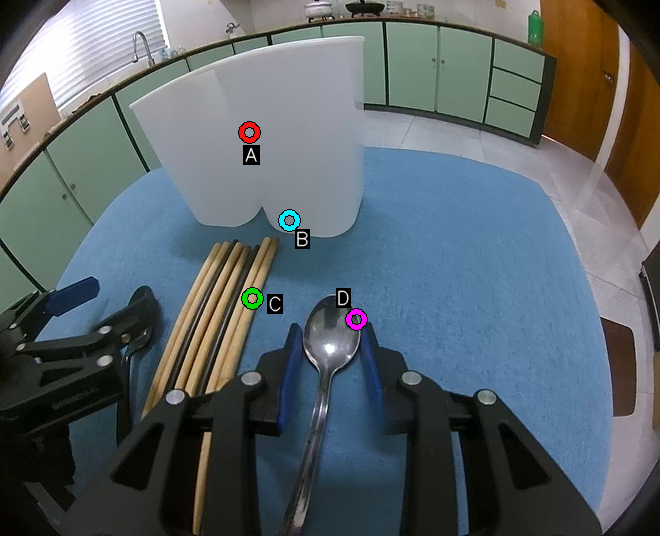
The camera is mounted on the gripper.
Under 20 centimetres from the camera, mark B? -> yes
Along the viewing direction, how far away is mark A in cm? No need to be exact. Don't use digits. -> twelve centimetres
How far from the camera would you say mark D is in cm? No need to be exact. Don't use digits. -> thirteen centimetres
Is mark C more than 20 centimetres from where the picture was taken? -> no
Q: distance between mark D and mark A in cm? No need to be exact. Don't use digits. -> twelve centimetres
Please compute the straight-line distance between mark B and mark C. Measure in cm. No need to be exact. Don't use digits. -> six centimetres
